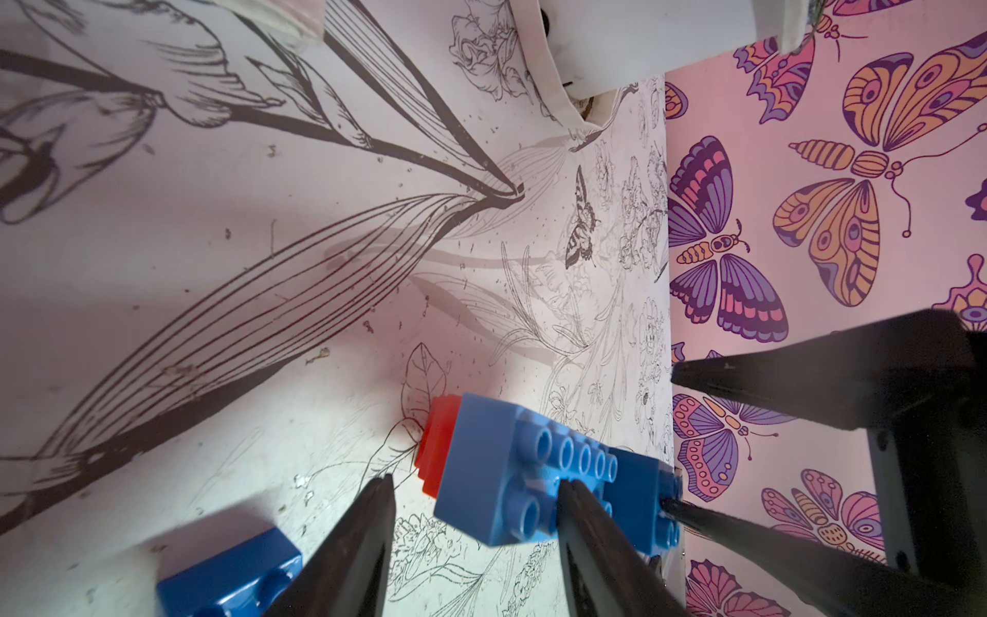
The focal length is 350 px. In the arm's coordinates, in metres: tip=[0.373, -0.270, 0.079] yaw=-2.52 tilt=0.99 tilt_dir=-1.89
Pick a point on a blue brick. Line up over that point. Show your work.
Blue brick: at (238, 581)
Spot straight below the gripper: (477, 498)
Offset right in the image ≈ -0.041 m
Offset up in the image ≈ -0.021 m
Image right, in the arm's axes = (cos(yaw), sin(yaw)) = (cos(-2.52), sin(-2.52)) = (-0.813, -0.582)
Image up, in the arm's axes = (-sin(yaw), cos(yaw)) = (0.582, -0.813)
Move = offset right × image right + offset up × image up = -0.041 × (-0.813, -0.582) + (-0.021) × (0.582, -0.813) = (0.021, 0.041) m
Target = tip + move = (0.373, -0.270) + (0.021, 0.041) = (0.394, -0.229) m
Distance to move = √(0.021² + 0.041²) = 0.046 m
Lined up to begin with (within 0.02 m)? 0.046 ≥ 0.02, so no
